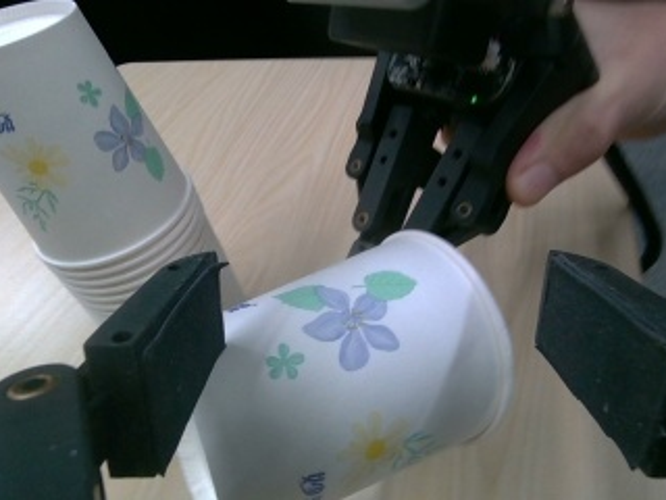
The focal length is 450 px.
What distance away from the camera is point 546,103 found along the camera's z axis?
13.4 centimetres

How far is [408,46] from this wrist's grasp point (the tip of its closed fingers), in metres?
0.062

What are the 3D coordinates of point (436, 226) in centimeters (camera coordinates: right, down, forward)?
(3.4, -0.8, 15.1)

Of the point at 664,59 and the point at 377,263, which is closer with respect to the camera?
the point at 377,263

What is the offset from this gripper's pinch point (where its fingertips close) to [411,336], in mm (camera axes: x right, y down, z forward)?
(10, 15, 2)

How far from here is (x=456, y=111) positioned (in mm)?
150

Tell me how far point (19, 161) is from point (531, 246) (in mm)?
266

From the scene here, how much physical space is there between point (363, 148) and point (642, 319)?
0.405 feet

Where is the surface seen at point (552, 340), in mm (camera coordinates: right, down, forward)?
(45, 19, 92)

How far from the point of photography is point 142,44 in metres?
1.171

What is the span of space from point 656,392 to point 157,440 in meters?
0.073

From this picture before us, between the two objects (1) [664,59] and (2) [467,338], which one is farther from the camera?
(1) [664,59]

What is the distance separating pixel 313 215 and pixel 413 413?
23.3 cm

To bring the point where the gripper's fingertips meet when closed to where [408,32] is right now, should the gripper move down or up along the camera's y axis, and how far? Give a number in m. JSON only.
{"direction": "up", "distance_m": 0.064}

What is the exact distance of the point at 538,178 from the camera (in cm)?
13.8

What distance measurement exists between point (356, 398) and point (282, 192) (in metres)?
0.268

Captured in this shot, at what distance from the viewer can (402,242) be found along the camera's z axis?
0.417ft

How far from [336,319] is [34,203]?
0.125 meters

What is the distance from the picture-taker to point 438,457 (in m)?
0.205

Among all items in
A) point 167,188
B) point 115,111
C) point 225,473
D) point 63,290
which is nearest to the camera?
point 225,473

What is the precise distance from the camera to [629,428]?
71mm

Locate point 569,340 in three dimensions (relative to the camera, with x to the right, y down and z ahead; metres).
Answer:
(0.046, 0.017, 0.086)

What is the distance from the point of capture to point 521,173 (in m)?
0.139

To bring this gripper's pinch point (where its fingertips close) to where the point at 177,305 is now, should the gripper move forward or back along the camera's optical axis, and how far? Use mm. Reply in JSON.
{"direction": "back", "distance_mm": 39}

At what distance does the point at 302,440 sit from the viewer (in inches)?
4.10

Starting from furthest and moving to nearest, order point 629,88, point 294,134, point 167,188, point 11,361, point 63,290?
point 294,134 → point 63,290 → point 11,361 → point 167,188 → point 629,88

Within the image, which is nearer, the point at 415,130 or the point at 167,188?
the point at 415,130
